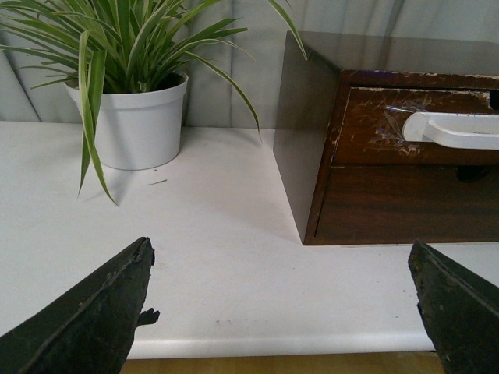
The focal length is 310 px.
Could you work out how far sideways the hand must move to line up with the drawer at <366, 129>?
0.101 metres to the right

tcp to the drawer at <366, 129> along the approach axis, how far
0.205 metres

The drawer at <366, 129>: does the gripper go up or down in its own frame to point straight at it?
down

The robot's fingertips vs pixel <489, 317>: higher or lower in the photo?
higher

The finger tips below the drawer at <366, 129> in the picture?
yes

